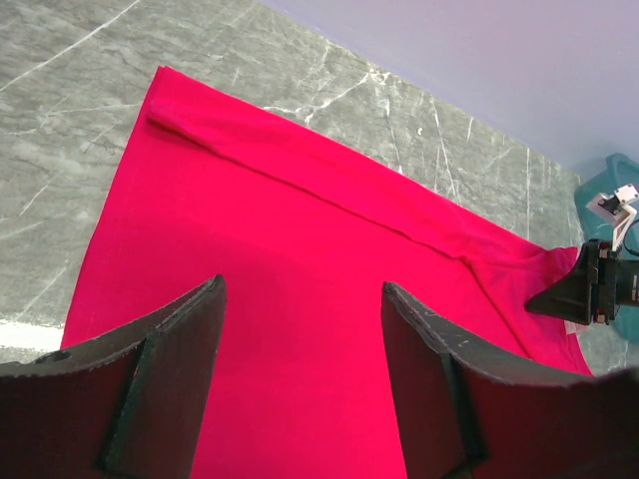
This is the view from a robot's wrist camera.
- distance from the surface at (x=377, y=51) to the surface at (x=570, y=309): 434 millimetres.
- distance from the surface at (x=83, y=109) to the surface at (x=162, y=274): 164 millimetres.
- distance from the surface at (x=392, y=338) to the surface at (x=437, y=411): 48 millimetres.
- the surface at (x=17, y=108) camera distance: 312 millimetres.
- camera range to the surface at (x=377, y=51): 562 millimetres.
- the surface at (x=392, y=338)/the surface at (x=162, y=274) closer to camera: The surface at (x=392, y=338).
